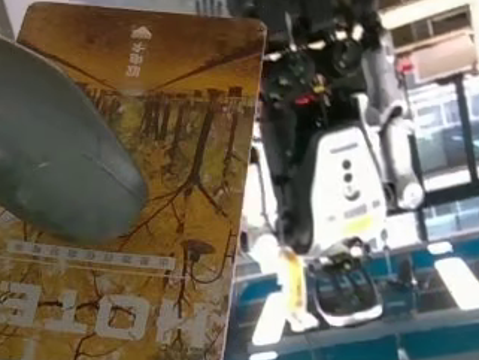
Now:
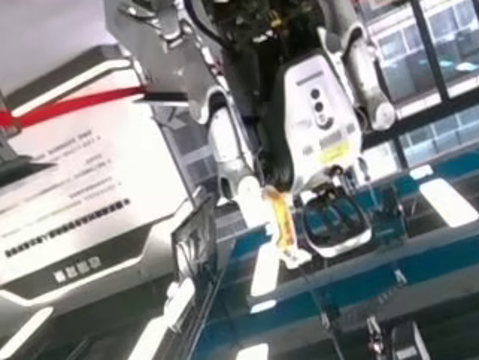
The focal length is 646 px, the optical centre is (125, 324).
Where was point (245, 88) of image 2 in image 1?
[278, 147]
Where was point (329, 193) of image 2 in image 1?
[344, 262]
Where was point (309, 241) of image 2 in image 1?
[318, 306]
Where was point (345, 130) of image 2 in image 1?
[371, 205]
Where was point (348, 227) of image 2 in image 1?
[358, 300]
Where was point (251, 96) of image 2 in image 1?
[283, 155]
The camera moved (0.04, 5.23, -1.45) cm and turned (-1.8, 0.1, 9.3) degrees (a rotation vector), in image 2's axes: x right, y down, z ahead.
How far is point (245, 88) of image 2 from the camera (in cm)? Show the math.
Same point in image 1: (278, 147)
Lens distortion: small
Without the rotation = (278, 147) rotated by (1.8, -0.1, -9.3) degrees = (246, 103)
Disparity in y = 103 - 88 = 15 px
Pixels from centre = 103 - 324 = -221 px
Depth = (focal length × move down - pixels from centre × move ahead) / disparity = (646 × 5.23 - (-221) × (-1.45)) / 15 = (3378.58 - 320.45) / 15 = 3058.13 / 15 = 203.9 cm
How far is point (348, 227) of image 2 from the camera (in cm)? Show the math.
Same point in image 1: (358, 300)
Lens distortion: small
Without the rotation = (358, 300) rotated by (1.8, -0.1, -9.3) degrees = (349, 242)
Disparity in y = 242 - 227 = 15 px
Pixels from centre = 242 - 324 = -82 px
Depth = (focal length × move down - pixels from centre × move ahead) / disparity = (646 × 5.23 - (-82) × (-1.45)) / 15 = (3378.58 - 118.9) / 15 = 3259.68 / 15 = 217.3 cm
